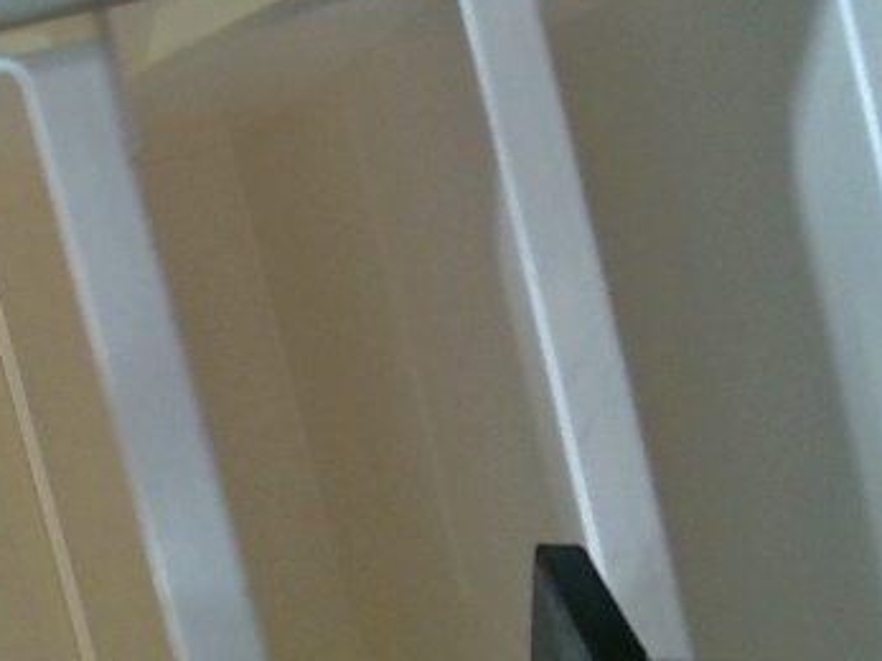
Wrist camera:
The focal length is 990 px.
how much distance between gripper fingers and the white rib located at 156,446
About 35 millimeters
